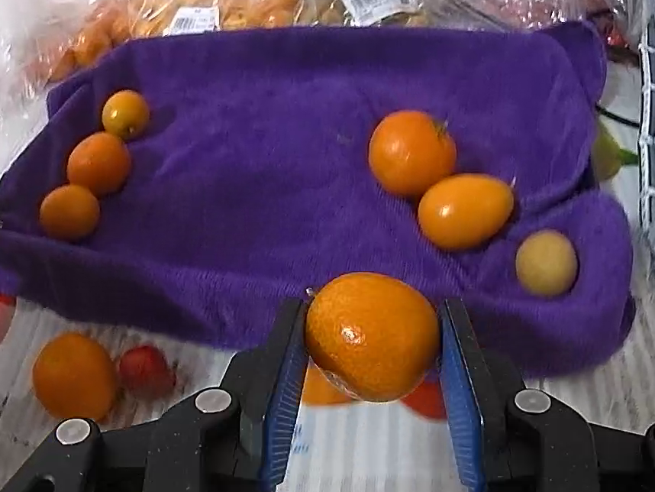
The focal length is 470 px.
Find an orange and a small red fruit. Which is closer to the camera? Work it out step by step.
Orange: at (369, 328), depth ≈ 10.3 cm
Small red fruit: at (144, 373), depth ≈ 16.1 cm
Comparison: 10.3 < 16.1
Answer: orange
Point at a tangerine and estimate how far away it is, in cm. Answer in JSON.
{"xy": [98, 163], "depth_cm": 23.9}
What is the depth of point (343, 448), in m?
0.156
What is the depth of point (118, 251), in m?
0.222
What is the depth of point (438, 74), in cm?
29.9
